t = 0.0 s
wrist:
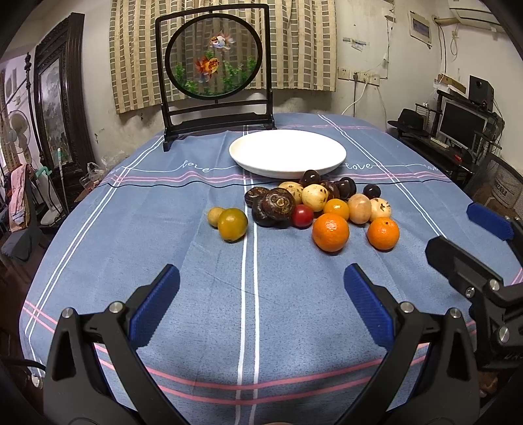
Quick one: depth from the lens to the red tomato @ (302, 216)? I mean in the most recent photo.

That's 25.9 centimeters.

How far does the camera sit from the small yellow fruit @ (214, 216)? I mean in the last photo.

26.6 centimeters or so.

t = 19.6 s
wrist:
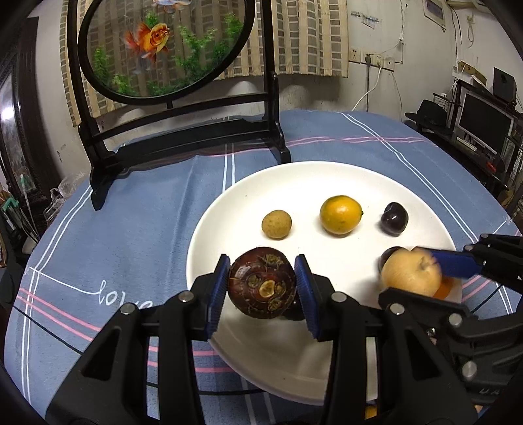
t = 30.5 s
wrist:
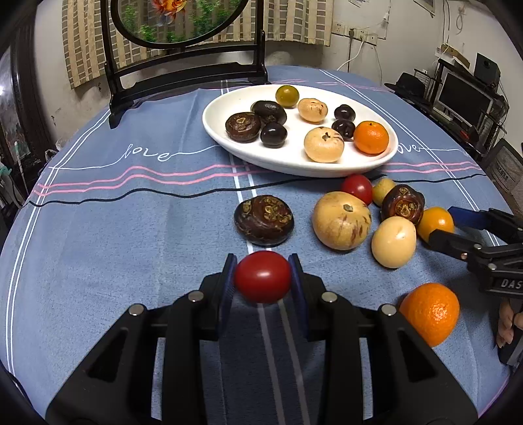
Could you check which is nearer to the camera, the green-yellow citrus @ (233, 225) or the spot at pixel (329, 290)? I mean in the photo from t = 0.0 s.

That's the spot at pixel (329, 290).

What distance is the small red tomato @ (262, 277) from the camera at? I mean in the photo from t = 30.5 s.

Close to 9.7 centimeters.

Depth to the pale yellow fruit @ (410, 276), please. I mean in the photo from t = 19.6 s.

8.5 centimeters from the camera.

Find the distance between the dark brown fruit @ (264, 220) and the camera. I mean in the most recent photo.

13.8 centimeters from the camera.

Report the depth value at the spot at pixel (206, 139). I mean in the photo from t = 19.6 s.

The spot at pixel (206, 139) sits about 32.5 centimeters away.

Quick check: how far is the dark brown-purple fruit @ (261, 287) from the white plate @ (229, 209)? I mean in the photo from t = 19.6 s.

Around 11.4 centimeters, point to point.

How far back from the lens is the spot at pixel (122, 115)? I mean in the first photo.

108.2 centimeters from the camera.

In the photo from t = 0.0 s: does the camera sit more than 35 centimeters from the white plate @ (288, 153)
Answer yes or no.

Yes.

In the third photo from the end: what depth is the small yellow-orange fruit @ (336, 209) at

Close to 25.2 centimeters.

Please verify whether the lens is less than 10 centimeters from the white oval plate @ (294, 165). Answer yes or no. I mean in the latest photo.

No.

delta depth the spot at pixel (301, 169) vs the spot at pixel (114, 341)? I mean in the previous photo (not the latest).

20.0 centimeters.

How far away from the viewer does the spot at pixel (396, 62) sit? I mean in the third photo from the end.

Depth: 93.4 centimeters.

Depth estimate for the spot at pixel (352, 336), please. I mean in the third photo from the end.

It's about 14.1 centimeters away.

